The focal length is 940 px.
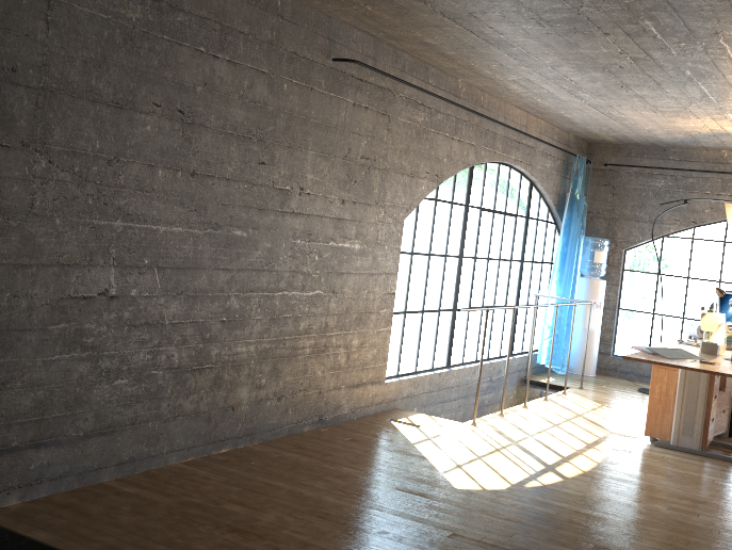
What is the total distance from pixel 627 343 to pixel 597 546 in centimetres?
2187

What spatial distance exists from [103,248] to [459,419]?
464 cm

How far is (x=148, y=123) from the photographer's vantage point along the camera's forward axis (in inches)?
168

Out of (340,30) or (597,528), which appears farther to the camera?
(340,30)

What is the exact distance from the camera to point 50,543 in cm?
352

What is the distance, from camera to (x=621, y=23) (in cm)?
491

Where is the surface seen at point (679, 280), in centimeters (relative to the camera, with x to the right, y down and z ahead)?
(802, 13, 2442)

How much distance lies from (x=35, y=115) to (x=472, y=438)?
3.70 m

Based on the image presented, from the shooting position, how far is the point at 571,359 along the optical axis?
10211mm

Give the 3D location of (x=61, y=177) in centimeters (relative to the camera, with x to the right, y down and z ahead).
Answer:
(-127, -41, 386)

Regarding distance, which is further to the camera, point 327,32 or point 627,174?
point 627,174

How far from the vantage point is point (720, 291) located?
7872 mm

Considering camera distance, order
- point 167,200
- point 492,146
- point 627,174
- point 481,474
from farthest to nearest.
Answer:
point 627,174
point 492,146
point 481,474
point 167,200

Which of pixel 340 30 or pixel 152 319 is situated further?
pixel 340 30

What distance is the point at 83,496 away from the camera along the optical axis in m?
4.10

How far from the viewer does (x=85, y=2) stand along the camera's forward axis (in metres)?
3.84

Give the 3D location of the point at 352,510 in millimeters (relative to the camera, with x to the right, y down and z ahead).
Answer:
(-66, 1080, 4400)

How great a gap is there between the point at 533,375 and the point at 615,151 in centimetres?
267

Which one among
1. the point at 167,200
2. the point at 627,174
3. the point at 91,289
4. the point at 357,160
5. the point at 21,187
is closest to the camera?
the point at 21,187

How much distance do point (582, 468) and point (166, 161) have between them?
3.16 metres

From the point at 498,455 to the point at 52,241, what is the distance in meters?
3.17

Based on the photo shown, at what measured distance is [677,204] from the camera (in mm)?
10018

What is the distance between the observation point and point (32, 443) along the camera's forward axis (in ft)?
12.9
